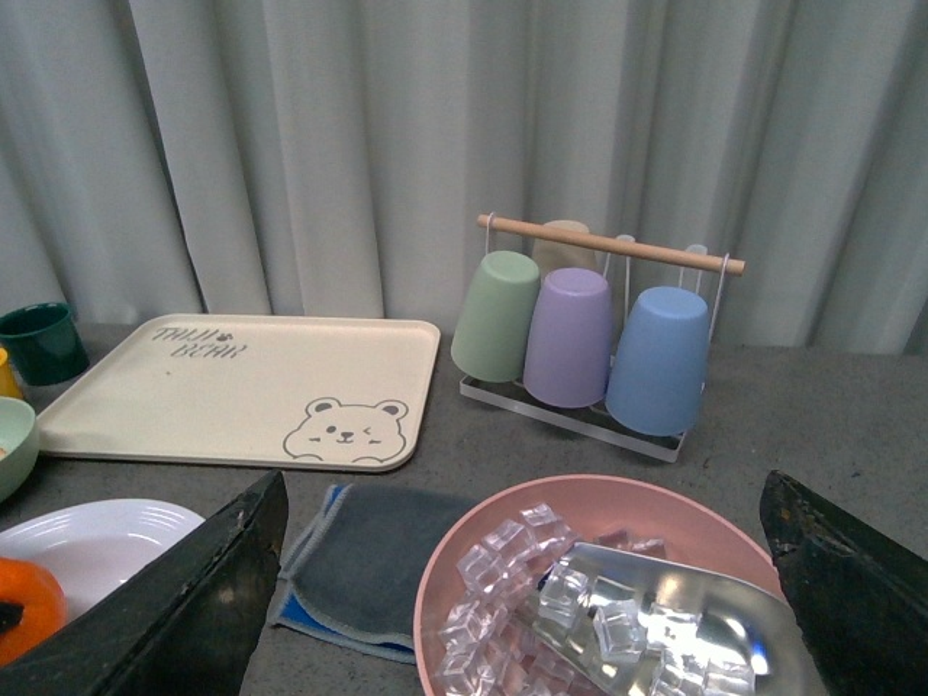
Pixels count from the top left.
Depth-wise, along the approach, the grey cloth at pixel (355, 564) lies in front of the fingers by 209 millimetres.
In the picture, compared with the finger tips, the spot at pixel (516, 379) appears higher.
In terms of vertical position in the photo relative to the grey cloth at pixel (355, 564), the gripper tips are further up.
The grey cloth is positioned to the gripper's left.
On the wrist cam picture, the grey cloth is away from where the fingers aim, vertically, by 270 millimetres down.
